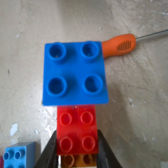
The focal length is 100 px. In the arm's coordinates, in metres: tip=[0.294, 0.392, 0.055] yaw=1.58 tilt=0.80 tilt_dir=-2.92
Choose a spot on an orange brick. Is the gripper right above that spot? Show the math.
Orange brick: pixel (77, 161)
Spot straight below the gripper: (76, 136)
Error right in the picture ≈ 0.004 m
Error up in the picture ≈ -0.013 m
Picture right, in the arm's axes = (cos(yaw), sin(yaw)) = (cos(1.58), sin(1.58)) = (-0.009, 1.000)
Picture up, in the arm's axes = (-sin(yaw), cos(yaw)) = (-1.000, -0.009)
Move = error right * picture right + error up * picture up = 0.004 * (-0.009, 1.000) + (-0.013) * (-1.000, -0.009) = (0.013, 0.004) m
Target = tip + move = (0.294, 0.392) + (0.013, 0.004) = (0.307, 0.396) m
Length of the move = sqrt(0.013^2 + 0.004^2) = 0.014 m
Lined up (within 0.02 m)? 0.014 < 0.02, so yes
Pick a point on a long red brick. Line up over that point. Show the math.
Long red brick: pixel (77, 129)
Spot straight below the gripper: (76, 136)
Error right in the picture ≈ 0.005 m
Error up in the picture ≈ 0.008 m
Picture right, in the arm's axes = (cos(yaw), sin(yaw)) = (cos(1.58), sin(1.58)) = (-0.009, 1.000)
Picture up, in the arm's axes = (-sin(yaw), cos(yaw)) = (-1.000, -0.009)
Move = error right * picture right + error up * picture up = 0.005 * (-0.009, 1.000) + 0.008 * (-1.000, -0.009) = (-0.008, 0.005) m
Target = tip + move = (0.294, 0.392) + (-0.008, 0.005) = (0.286, 0.397) m
Length of the move = sqrt((-0.008)^2 + 0.005^2) = 0.009 m
Lined up to begin with (within 0.02 m)? 0.009 < 0.02, so yes
